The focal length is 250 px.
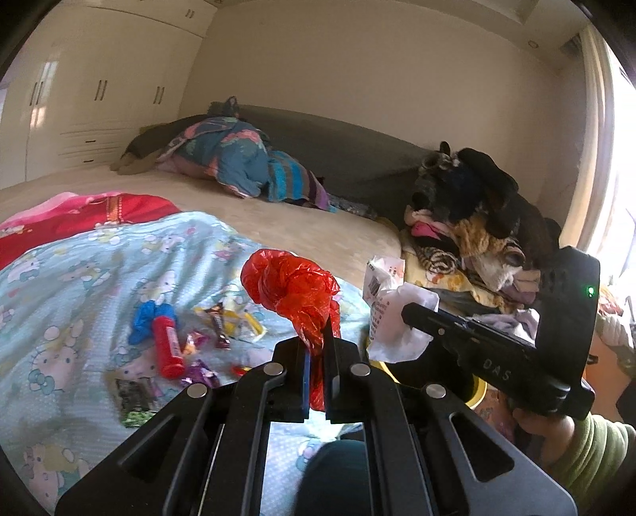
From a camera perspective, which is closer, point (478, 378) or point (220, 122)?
point (478, 378)

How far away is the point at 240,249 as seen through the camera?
57.2 centimetres

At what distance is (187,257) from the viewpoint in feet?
1.602

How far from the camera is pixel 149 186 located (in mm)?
969

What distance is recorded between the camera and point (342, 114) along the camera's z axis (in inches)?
68.89

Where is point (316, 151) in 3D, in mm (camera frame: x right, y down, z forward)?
(-1, -831, 1710)

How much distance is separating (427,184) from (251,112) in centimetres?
166.7

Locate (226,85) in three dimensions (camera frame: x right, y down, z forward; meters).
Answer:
(-0.970, -1.909, 2.002)

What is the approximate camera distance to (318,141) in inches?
66.98

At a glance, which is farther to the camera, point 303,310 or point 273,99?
point 273,99

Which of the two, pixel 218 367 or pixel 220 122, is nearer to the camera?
pixel 218 367

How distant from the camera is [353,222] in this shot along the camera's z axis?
1.284 metres

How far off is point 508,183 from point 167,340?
129.1cm

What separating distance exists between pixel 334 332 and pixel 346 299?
41.4 cm

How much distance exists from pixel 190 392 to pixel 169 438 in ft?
0.062

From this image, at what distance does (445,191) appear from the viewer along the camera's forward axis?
41.78 inches

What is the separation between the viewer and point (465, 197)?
99.9 cm
